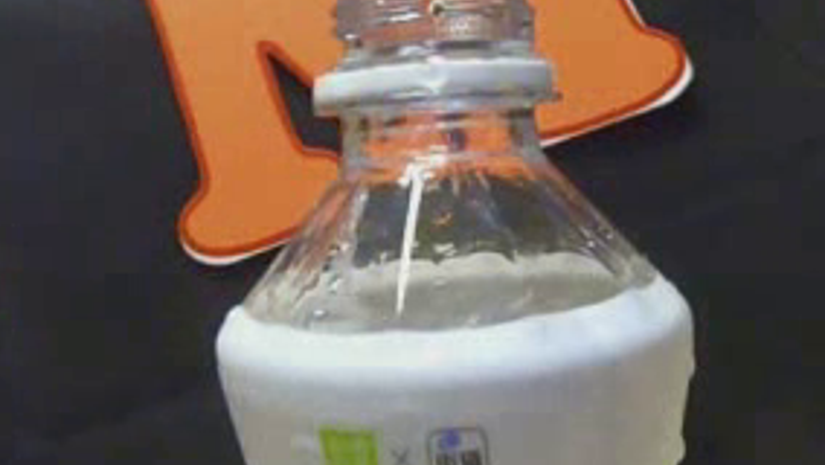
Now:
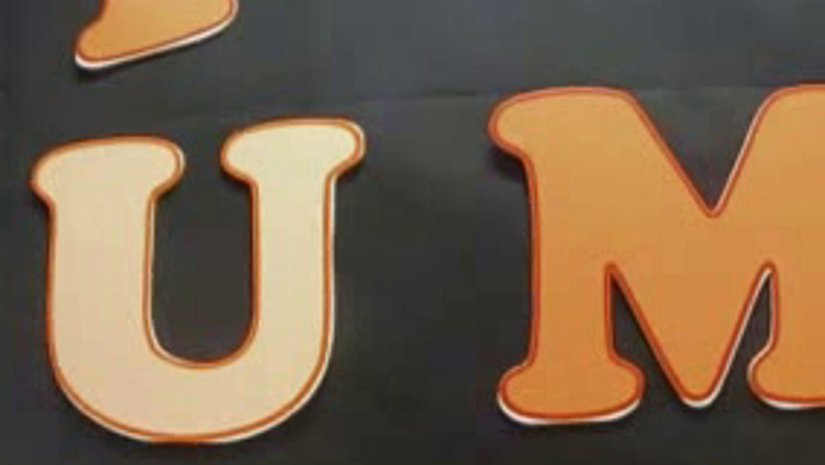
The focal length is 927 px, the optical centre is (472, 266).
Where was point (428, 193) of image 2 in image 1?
[32, 38]
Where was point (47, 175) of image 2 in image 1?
out of view
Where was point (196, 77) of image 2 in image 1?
out of view
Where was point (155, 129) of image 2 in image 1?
out of view
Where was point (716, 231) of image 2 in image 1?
out of view
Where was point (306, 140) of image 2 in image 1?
out of view
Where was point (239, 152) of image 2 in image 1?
out of view
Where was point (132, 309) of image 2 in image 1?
out of view
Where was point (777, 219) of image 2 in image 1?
out of view
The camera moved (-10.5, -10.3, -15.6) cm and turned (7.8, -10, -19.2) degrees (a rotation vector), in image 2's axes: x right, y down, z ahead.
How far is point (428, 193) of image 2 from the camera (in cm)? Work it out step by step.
Match in image 1: (32, 38)
Lens distortion: too large to triangulate
Depth ≈ 80.0 cm
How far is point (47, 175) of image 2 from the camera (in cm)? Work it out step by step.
Match in image 1: out of view, so can't triangulate
Depth ≈ 84.0 cm
